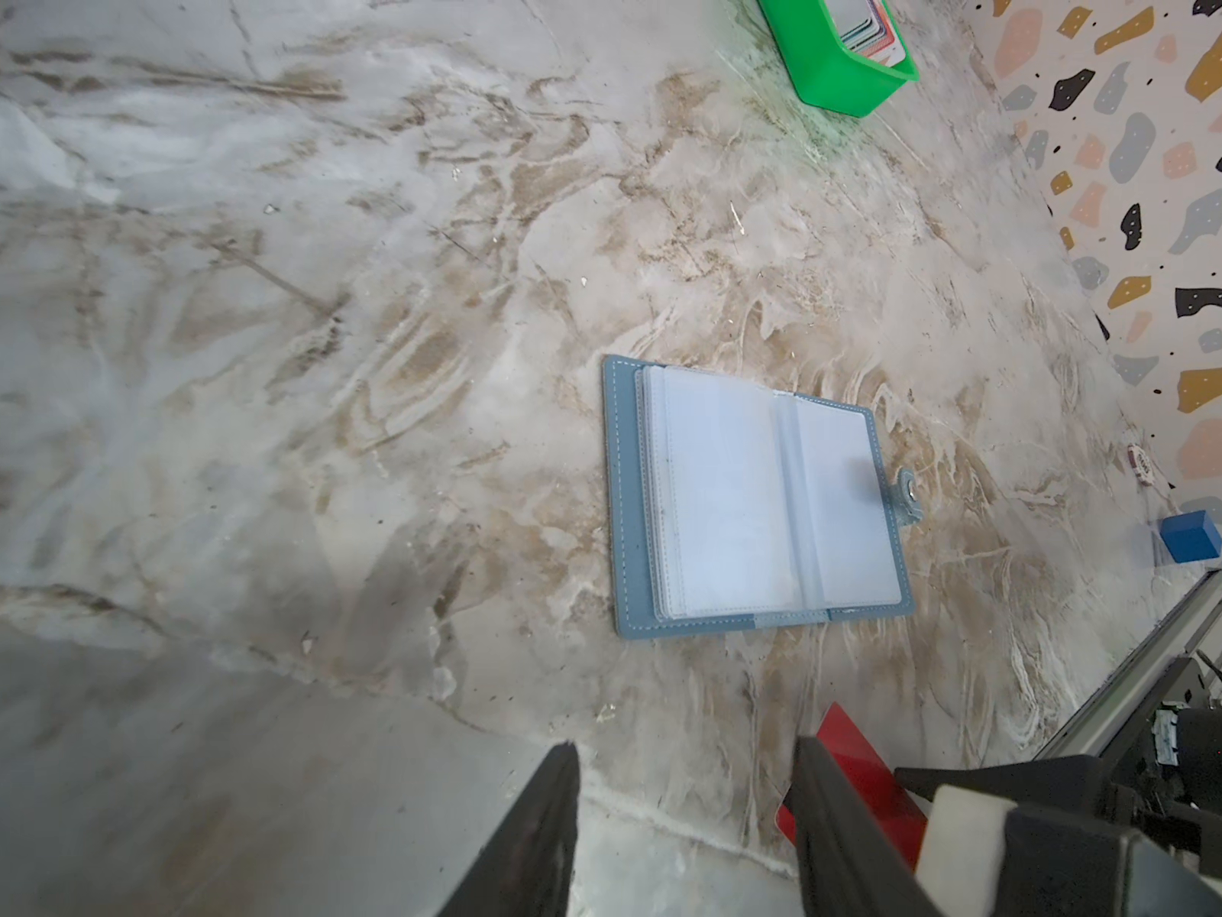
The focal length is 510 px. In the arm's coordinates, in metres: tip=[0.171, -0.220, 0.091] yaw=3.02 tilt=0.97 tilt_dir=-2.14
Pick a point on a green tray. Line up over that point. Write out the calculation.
Green tray: at (839, 81)
Going straight down, the gripper lands at: (548, 739)
Offset right in the image ≈ 0.149 m
Offset up in the image ≈ 0.359 m
Image right, in the arm's axes = (cos(yaw), sin(yaw)) = (cos(3.02), sin(3.02)) = (-0.993, 0.121)
Image up, in the arm's axes = (-sin(yaw), cos(yaw)) = (-0.121, -0.993)
Move = offset right × image right + offset up × image up = 0.149 × (-0.993, 0.121) + 0.359 × (-0.121, -0.993) = (-0.191, -0.338) m
Goal = tip + move = (0.171, -0.220) + (-0.191, -0.338) = (-0.020, -0.558) m
Length of the move = √((-0.191)² + (-0.338)²) = 0.388 m
Lined up before the move (within 0.02 m)? 0.388 ≥ 0.02, so no
